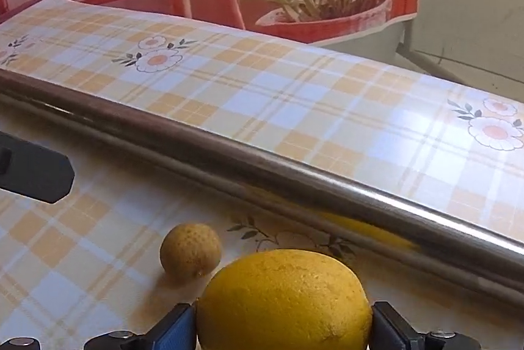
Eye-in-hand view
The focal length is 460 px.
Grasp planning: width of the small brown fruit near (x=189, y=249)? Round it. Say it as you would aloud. Three centimetres.
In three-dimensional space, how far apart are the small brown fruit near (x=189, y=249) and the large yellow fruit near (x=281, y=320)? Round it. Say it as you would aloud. Nine centimetres.
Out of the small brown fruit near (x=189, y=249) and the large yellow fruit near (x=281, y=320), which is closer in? The large yellow fruit.
